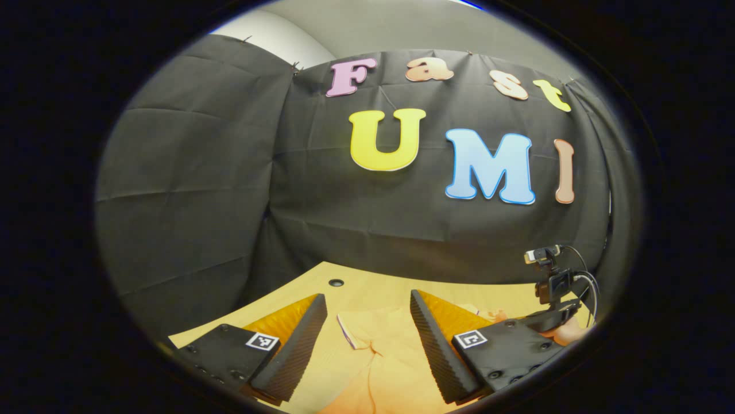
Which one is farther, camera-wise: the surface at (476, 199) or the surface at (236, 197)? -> surface at (236, 197)
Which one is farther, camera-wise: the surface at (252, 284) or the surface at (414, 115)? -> surface at (252, 284)
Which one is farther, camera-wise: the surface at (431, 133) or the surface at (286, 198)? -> surface at (286, 198)
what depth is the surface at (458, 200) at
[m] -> 0.652
